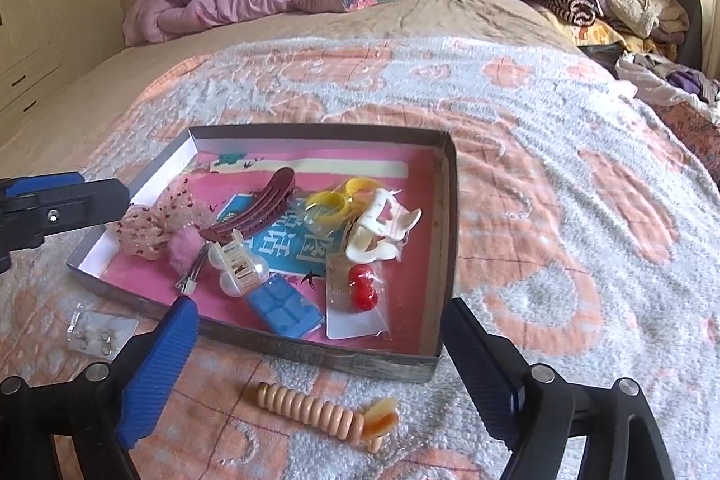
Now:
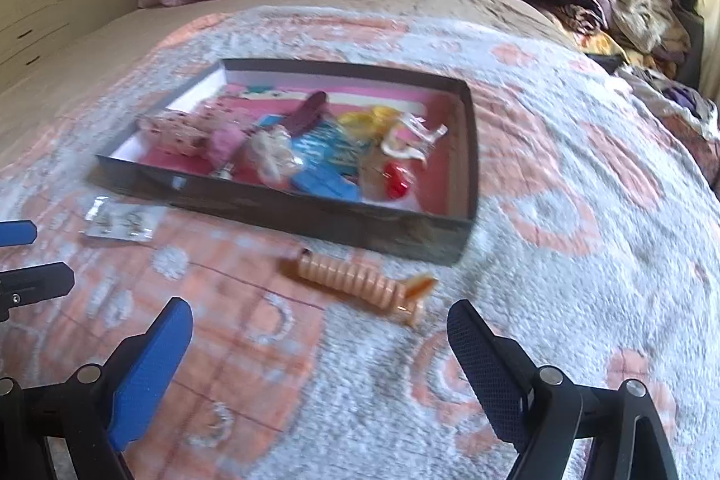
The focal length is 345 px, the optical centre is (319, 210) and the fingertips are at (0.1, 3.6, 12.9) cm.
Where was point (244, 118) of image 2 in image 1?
[207, 211]
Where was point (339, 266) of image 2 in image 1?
[298, 399]
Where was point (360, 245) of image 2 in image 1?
[326, 365]
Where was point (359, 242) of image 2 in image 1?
[324, 363]
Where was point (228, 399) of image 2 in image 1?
out of view
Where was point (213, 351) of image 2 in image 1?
[189, 471]
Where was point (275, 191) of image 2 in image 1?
[228, 326]
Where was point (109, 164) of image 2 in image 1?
[81, 274]
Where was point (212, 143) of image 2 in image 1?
[172, 252]
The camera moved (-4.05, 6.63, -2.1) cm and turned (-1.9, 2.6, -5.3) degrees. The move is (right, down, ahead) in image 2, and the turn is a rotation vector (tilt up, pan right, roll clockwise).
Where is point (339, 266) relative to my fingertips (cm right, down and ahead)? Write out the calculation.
Same point in image 1: (298, 399)
Lens distortion: too large to triangulate
Depth ≈ 19.2 cm
Right of the camera = (x − centre x) × depth / focal length = (339 − 319) × 19.2 / 345 = 1.1 cm
Down from the camera = (y − centre y) × depth / focal length = (266 − 210) × 19.2 / 345 = 3.1 cm
Offset = (right, down, depth) − fingertips = (1.1, 3.1, 19.2) − (0.1, 3.6, 12.9) = (1.0, -0.5, 6.3) cm
Would closing now pinch that exact spot? no
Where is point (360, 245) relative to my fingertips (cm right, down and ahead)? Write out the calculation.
Same point in image 1: (326, 365)
Lens distortion: too large to triangulate
Depth ≈ 21.6 cm
Right of the camera = (x − centre x) × depth / focal length = (360 − 319) × 21.6 / 345 = 2.6 cm
Down from the camera = (y − centre y) × depth / focal length = (245 − 210) × 21.6 / 345 = 2.2 cm
Offset = (right, down, depth) − fingertips = (2.6, 2.2, 21.6) − (0.1, 3.6, 12.9) = (2.5, -1.4, 8.7) cm
Would closing now pinch that exact spot? no
